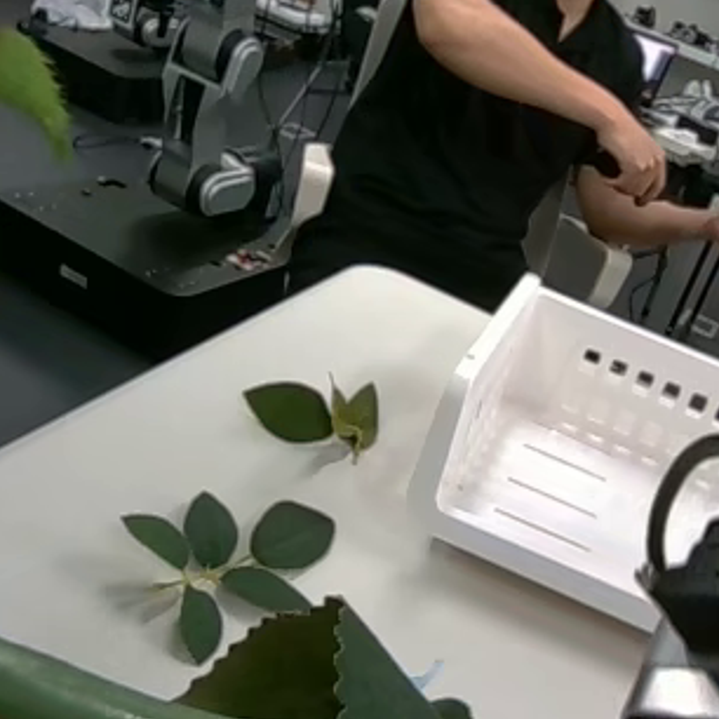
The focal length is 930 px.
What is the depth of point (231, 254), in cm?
230.0
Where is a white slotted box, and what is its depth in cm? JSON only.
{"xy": [558, 442], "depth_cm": 78.6}
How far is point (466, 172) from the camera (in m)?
1.394
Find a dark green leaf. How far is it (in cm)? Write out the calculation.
Pixel: (283, 536)
Edges: (258, 522), (323, 555)
Span in pixels = √((323 − 258)² + (555 − 522)²) = 73 px
True span ≈ 4.6 cm
Depth = focal length × true span ÷ span in pixels = 930 × 4.6 ÷ 73 = 58.6 cm
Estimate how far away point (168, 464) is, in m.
0.608
